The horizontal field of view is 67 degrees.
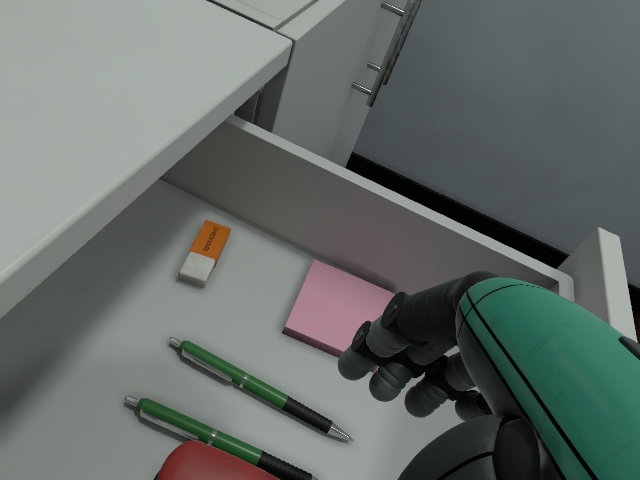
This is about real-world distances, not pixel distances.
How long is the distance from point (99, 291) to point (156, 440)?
11.7cm

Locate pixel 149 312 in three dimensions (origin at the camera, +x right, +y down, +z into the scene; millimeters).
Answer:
(-122, 52, 347)

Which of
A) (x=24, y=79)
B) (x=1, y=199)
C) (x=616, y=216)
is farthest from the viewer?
(x=616, y=216)

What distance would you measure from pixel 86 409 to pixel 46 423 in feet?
0.070

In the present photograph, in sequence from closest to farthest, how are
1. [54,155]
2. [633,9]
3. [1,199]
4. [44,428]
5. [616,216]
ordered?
[1,199]
[54,155]
[44,428]
[633,9]
[616,216]

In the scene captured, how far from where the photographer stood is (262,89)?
422 mm

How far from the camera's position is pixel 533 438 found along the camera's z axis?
0.285ft

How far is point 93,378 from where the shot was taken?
30.5cm

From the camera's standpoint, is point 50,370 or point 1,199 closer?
point 1,199

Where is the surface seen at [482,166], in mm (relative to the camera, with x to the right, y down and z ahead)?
(494, -223, 1469)

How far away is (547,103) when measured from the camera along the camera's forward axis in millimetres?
1294

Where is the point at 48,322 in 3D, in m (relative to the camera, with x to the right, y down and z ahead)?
(-0.180, 0.055, 0.321)

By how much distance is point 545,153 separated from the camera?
1378 mm

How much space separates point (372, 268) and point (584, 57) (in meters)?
1.102

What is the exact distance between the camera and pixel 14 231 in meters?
0.189

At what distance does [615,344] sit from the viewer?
0.097 metres

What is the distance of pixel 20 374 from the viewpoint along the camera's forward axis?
294mm

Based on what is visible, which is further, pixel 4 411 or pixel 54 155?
pixel 4 411

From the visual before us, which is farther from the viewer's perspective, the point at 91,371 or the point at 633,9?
the point at 633,9

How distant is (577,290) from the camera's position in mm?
350

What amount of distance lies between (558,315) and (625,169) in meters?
1.470

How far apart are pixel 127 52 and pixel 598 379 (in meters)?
0.302

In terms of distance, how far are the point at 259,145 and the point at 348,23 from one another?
0.240 meters
